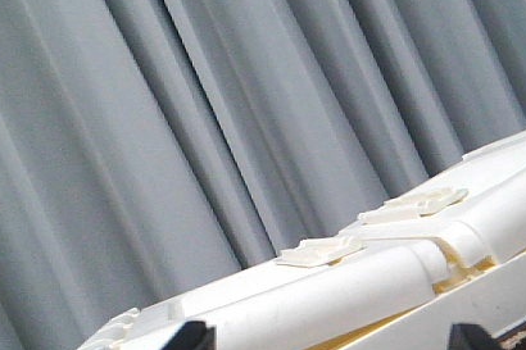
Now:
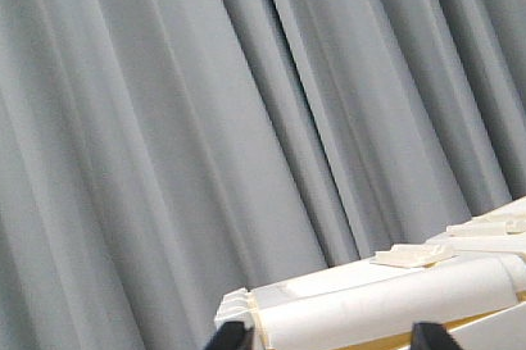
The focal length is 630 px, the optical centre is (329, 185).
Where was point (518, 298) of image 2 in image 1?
[435, 290]
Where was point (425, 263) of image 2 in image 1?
[329, 260]
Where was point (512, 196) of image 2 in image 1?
[430, 178]
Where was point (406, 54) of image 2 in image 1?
[307, 37]
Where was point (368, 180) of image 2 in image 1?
[280, 174]
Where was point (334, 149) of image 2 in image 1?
[238, 144]
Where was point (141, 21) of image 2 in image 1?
[6, 17]
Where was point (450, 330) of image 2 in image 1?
[360, 338]
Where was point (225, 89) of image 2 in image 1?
[109, 87]
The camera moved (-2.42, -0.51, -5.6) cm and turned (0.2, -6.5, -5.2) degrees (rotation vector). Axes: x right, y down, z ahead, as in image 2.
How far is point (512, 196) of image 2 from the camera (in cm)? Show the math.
Same point in image 1: (430, 178)
Lens distortion: small
With the camera's turn undone = (430, 178) rotated by (-0.2, 6.5, 5.2) degrees = (505, 193)
Shift in x = 505 − 512 = -7 px, too small to triangulate
Depth by eye ≈ 93.2 cm
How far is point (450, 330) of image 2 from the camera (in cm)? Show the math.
Same point in image 1: (360, 338)
Lens distortion: small
With the camera's turn undone = (360, 338) rotated by (-0.2, 6.5, 5.2) degrees = (418, 347)
Shift in x = 418 − 450 = -32 px
Pixels from centre = 418 − 329 = 89 px
Depth = (focal length × move right − pixels from centre × move ahead) ÷ shift = (630 × (-2.42) − 89 × (-5.6)) ÷ (-32) = (-1524.6 − (-498.4)) ÷ (-32) = -1026.2 ÷ (-32) = 32.1 cm
